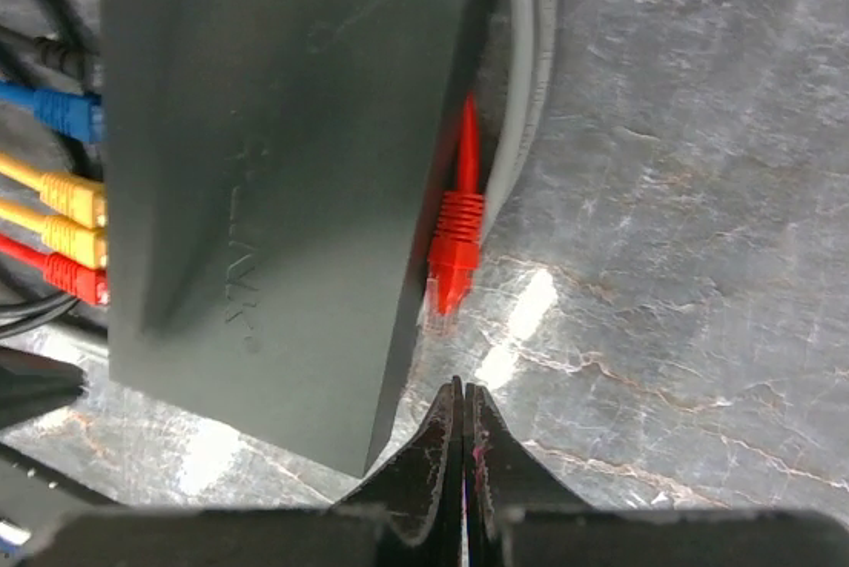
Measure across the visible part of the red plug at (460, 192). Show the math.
Physical size: about 6.7 cm
Edges: (448, 314), (470, 96)
Size in pixels = sqrt((470 - 448)^2 + (314 - 96)^2) = 219 px
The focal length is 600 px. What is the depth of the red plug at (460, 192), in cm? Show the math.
Distance from the camera = focal length * physical size / size in pixels = 600 * 6.7 / 219 = 18.4 cm
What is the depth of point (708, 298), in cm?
19.1
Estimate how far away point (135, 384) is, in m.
0.212
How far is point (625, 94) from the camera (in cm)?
17.0
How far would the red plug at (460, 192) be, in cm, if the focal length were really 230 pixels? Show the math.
Distance from the camera = focal length * physical size / size in pixels = 230 * 6.7 / 219 = 7.0 cm
